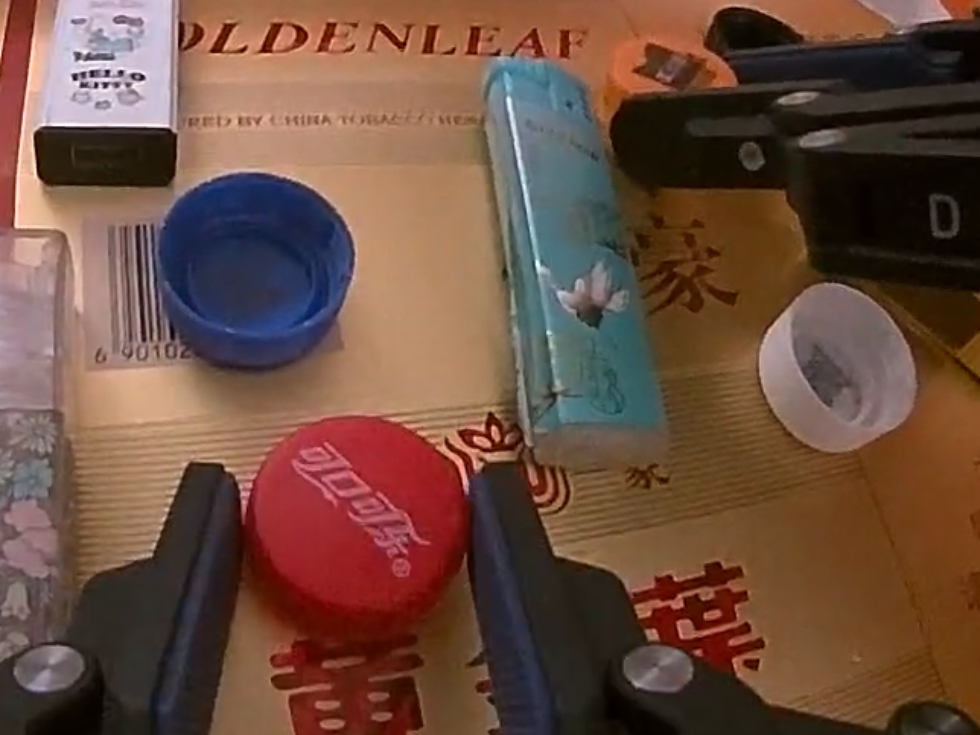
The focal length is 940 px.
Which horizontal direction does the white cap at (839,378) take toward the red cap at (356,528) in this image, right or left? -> left
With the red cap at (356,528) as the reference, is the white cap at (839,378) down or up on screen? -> up
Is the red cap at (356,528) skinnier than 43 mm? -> yes
